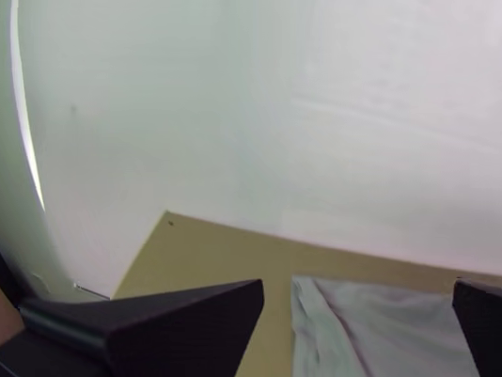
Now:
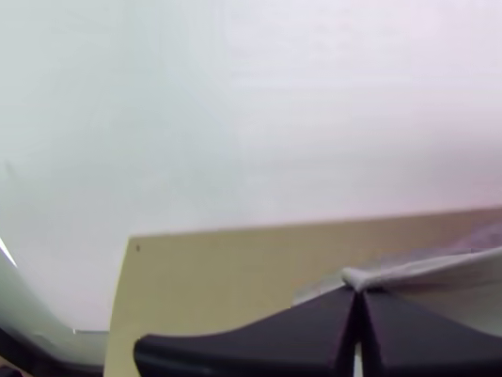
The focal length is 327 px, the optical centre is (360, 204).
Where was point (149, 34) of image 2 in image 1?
[242, 36]
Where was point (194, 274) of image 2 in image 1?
[215, 261]
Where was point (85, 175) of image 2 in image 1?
[142, 141]
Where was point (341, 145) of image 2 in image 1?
[381, 184]
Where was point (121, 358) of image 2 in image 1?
hidden
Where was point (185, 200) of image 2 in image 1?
[227, 194]
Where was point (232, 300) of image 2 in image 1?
hidden
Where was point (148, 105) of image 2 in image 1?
[222, 98]
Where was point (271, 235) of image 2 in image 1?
[296, 249]
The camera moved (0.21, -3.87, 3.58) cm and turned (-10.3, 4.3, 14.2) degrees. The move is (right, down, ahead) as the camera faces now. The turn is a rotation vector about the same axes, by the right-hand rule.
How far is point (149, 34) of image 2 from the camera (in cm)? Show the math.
Same point in image 1: (242, 36)
Lens distortion: too large to triangulate
Estimated depth ≈ 27.2 cm
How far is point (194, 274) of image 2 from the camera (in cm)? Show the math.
Same point in image 1: (215, 261)
Lens distortion: too large to triangulate
Estimated depth ≈ 41.4 cm
